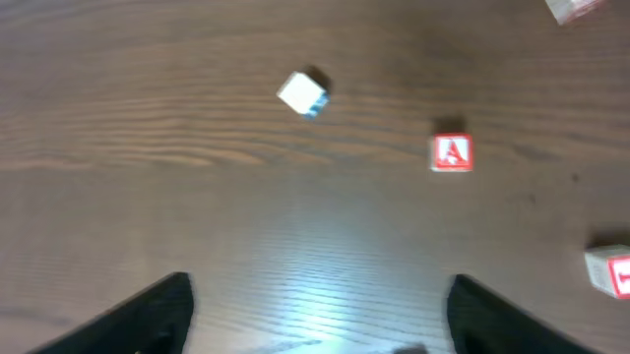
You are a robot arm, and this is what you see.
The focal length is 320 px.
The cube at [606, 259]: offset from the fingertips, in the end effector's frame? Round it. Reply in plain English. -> Using the gripper's own axes, the move from the fingertips to the cube at [606, 259] is 9in to the right, 4in down and 5in forward.
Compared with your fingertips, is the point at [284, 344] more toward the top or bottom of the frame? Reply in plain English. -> The point at [284, 344] is nearer the bottom of the frame than the fingertips.
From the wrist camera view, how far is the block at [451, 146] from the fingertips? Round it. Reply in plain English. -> The block at [451, 146] lies roughly 9in from the fingertips.
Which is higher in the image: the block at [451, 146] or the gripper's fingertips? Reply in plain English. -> The block at [451, 146] is higher in the image.
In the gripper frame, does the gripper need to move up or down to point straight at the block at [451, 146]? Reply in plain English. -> In the end effector's frame, the vertical direction toward the block at [451, 146] is down.
